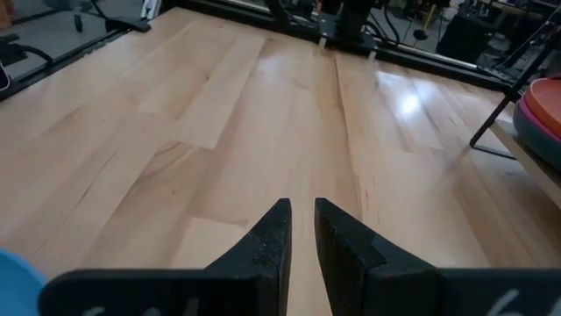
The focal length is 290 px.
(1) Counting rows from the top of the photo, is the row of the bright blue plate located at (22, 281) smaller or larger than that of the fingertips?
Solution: The row number is larger for the bright blue plate located at (22, 281).
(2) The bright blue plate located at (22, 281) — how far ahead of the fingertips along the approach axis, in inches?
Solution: Looks like 0.2 in.
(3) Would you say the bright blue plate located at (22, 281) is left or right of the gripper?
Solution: From what I can see, left.
